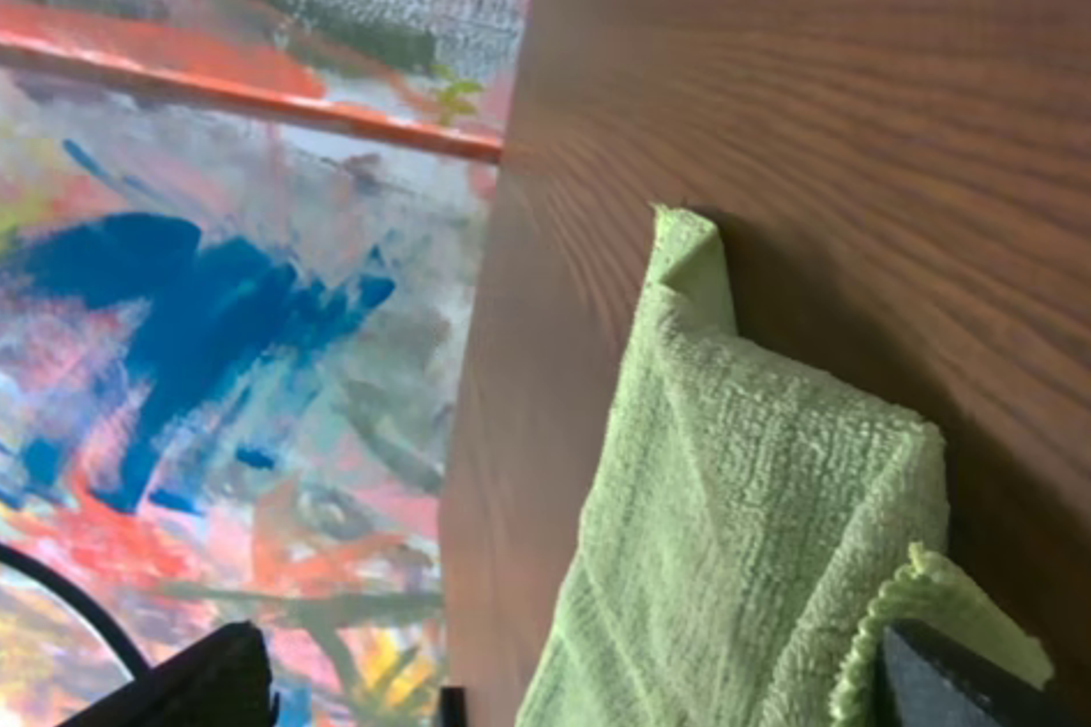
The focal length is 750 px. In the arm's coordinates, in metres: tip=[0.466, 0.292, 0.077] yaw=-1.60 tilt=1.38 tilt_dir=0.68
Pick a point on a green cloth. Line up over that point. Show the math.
Green cloth: pixel (766, 513)
Spot straight below the gripper: (1076, 689)
Error right in the picture ≈ -0.047 m
Error up in the picture ≈ 0.039 m
Picture right, in the arm's axes = (cos(yaw), sin(yaw)) = (cos(-1.60), sin(-1.60)) = (-0.029, -1.000)
Picture up, in the arm's axes = (-sin(yaw), cos(yaw)) = (1.000, -0.029)
Move = error right × picture right + error up × picture up = -0.047 × (-0.029, -1.000) + 0.039 × (1.000, -0.029) = (0.040, 0.046) m
Target = tip + move = (0.466, 0.292) + (0.040, 0.046) = (0.506, 0.338) m
Distance to move = √(0.040² + 0.046²) = 0.061 m
Lined up to begin with (within 0.02 m)? 0.061 ≥ 0.02, so no
